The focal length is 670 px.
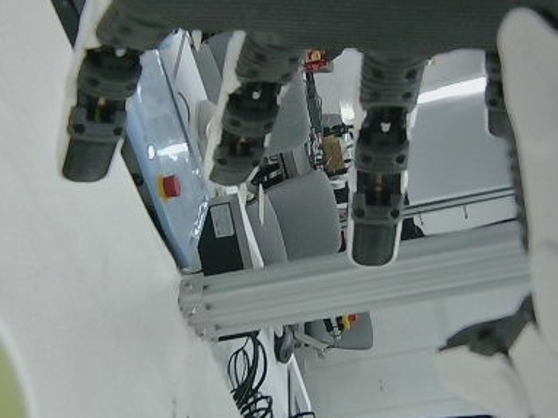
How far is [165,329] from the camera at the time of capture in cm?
69.4

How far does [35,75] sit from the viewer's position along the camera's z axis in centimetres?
51.5

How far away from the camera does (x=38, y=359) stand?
0.447 meters

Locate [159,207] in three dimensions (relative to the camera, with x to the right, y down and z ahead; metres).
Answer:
(-0.120, -0.001, 0.686)

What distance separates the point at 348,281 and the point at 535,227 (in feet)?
2.065

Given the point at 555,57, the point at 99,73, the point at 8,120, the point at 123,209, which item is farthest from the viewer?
the point at 123,209

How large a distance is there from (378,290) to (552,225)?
2.074 feet

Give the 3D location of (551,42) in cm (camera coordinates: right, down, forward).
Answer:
(3.2, -1.9, 7.7)

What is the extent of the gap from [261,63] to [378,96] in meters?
0.037

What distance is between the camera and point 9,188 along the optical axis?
1.486 ft

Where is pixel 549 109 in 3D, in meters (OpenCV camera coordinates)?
(0.033, -0.012, 0.081)

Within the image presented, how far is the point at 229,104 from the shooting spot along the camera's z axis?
220mm

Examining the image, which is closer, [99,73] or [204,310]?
[99,73]

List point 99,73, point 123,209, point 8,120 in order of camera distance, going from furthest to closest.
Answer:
1. point 123,209
2. point 8,120
3. point 99,73

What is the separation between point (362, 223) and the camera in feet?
0.752

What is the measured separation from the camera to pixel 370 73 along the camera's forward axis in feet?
0.671

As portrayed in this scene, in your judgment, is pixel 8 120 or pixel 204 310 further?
pixel 204 310

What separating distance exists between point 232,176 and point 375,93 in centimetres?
6.3

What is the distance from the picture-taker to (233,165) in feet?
0.771

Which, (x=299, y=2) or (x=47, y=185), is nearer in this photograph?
(x=299, y=2)

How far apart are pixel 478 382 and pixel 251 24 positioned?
73 millimetres

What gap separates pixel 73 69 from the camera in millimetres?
190

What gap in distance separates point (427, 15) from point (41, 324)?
42.4 centimetres
